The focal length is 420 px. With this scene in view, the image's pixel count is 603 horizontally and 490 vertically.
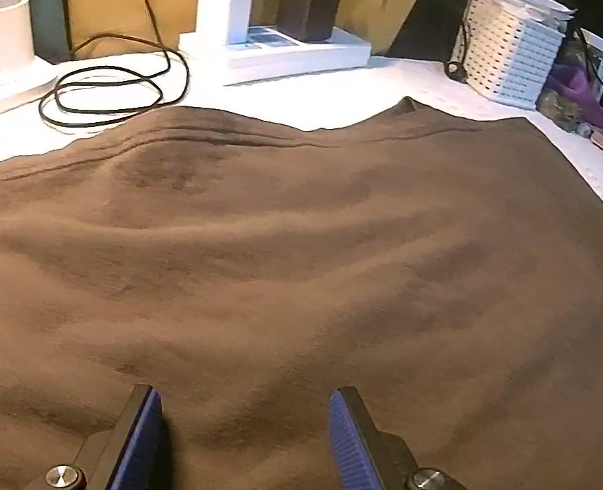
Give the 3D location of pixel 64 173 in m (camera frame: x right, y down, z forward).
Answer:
(-0.107, -0.035, 0.171)

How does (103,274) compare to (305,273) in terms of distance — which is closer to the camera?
(103,274)

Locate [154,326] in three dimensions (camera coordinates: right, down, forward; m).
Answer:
(-0.049, 0.027, 0.133)

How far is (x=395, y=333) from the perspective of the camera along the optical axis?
0.166 metres

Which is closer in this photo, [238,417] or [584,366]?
[238,417]

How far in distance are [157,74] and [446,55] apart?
36.6 centimetres

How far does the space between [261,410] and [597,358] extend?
0.189 meters

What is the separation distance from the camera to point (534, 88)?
44.5cm

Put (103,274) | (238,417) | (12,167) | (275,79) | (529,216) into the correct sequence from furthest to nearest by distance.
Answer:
(275,79), (529,216), (12,167), (103,274), (238,417)

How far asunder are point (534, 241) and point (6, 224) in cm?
28.9

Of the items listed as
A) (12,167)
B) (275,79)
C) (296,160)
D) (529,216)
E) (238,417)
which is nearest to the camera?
(238,417)

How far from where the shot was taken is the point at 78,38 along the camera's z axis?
1.042ft

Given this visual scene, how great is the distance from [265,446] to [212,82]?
28.5cm

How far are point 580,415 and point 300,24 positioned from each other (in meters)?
0.363

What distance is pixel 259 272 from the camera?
167 mm

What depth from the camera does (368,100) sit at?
354 mm

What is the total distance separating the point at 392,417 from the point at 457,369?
1.61 inches

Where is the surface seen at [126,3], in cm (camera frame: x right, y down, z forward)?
(-14.5, -21.9, 30.7)

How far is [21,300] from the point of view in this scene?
124 mm

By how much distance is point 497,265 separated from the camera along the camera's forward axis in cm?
21.7

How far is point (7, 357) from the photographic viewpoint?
106 mm

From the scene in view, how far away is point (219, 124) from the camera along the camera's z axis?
0.209 m

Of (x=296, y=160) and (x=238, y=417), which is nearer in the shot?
(x=238, y=417)
